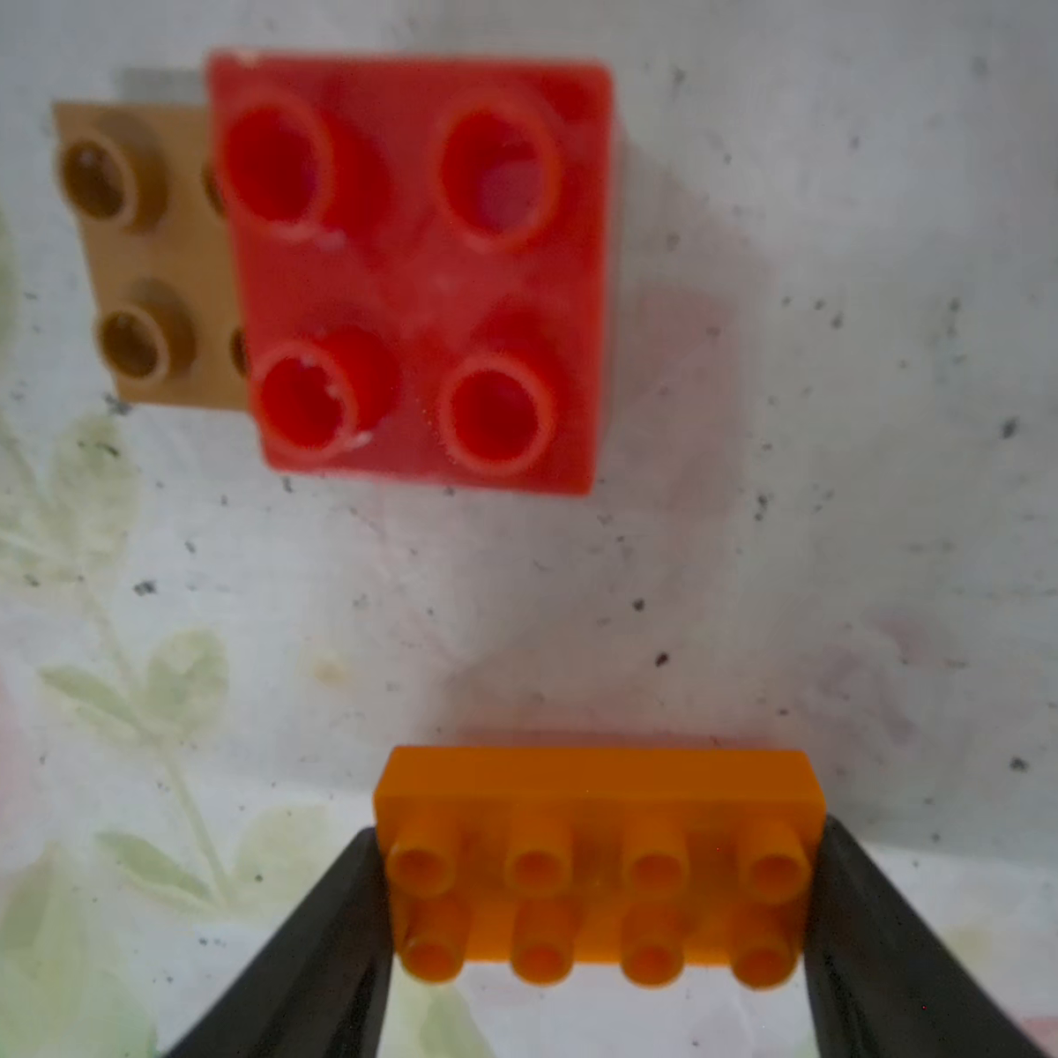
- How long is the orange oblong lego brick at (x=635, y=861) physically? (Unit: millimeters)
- 59 millimeters
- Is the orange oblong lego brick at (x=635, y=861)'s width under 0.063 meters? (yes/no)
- yes
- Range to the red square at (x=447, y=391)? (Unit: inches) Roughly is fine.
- 2 inches
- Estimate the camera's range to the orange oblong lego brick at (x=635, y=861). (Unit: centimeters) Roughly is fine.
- 8 centimeters
